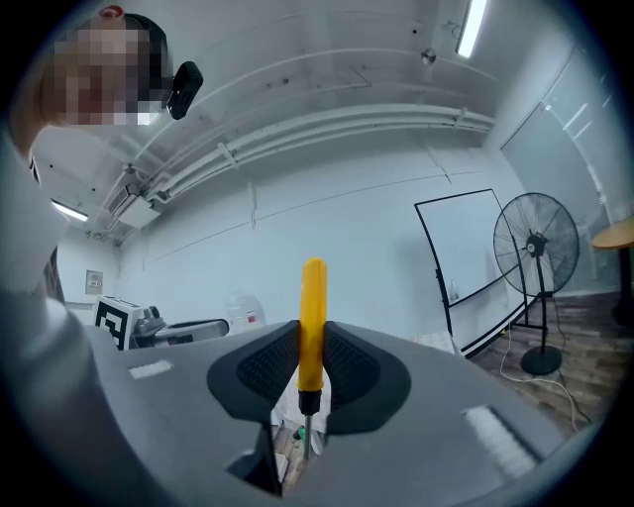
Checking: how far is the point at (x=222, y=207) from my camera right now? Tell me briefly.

About 1.75 m.

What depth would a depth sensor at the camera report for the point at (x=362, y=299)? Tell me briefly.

Approximately 1.30 m.

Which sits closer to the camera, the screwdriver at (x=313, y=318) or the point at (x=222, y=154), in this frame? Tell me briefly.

I'd say the screwdriver at (x=313, y=318).

